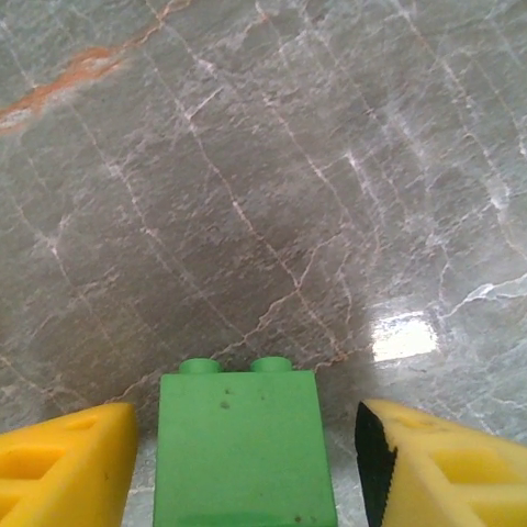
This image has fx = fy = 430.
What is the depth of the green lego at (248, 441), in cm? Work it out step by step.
Real size: about 3.1 cm
Opposite edges: (158, 441), (324, 441)
Apparent size = 324 - 158 = 166 px
Depth = focal length * real size / apparent size = 430 * 3.1 / 166 = 8.0 cm
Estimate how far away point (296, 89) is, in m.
0.090
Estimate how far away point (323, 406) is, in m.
0.103
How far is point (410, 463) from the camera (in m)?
0.064
